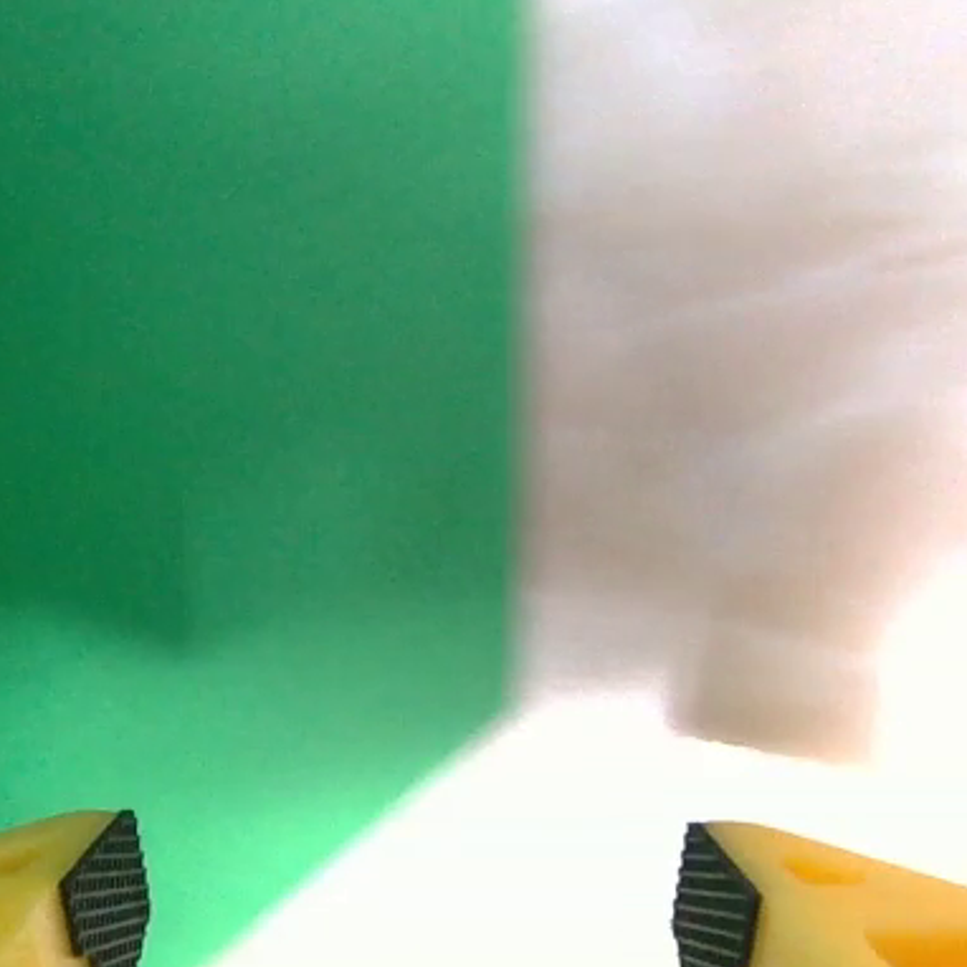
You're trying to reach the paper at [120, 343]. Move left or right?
left
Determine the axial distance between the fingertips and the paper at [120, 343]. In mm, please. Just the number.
32
